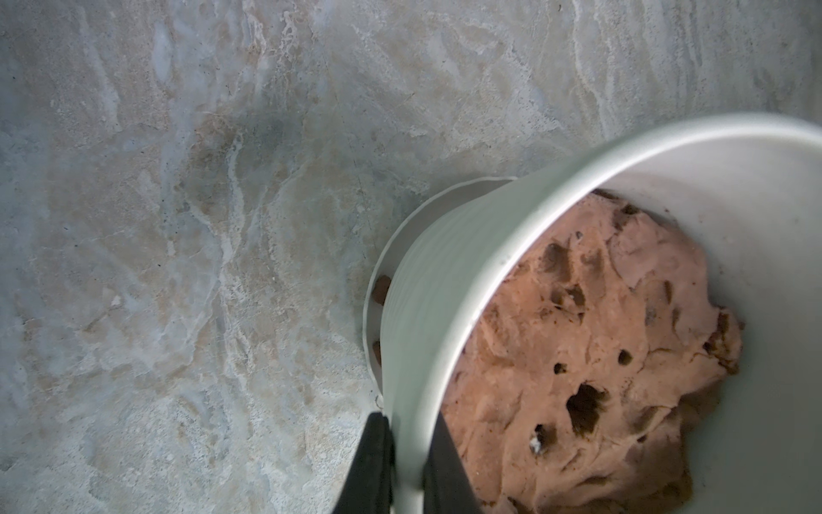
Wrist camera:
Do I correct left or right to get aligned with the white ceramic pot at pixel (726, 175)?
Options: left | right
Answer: right
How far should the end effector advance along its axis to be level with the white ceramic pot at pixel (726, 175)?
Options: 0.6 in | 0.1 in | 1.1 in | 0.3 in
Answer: 1.1 in
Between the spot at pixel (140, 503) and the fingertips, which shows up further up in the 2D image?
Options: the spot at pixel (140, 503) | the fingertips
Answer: the fingertips
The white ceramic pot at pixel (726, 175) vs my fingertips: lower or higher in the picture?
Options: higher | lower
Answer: higher
